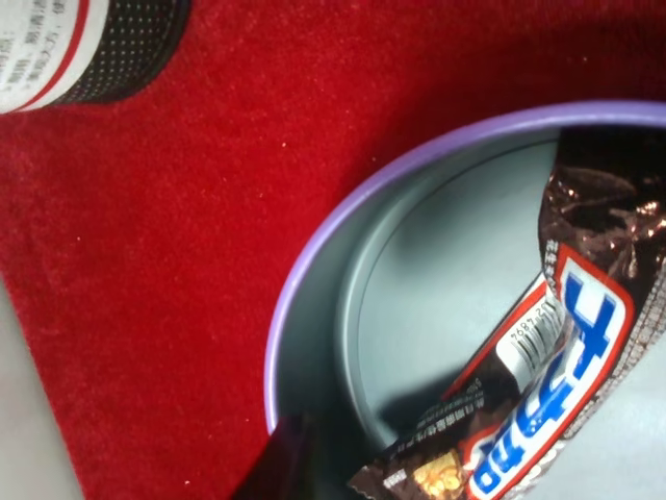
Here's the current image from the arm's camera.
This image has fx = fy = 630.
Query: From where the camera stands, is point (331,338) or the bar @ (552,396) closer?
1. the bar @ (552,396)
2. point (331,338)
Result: 1. the bar @ (552,396)
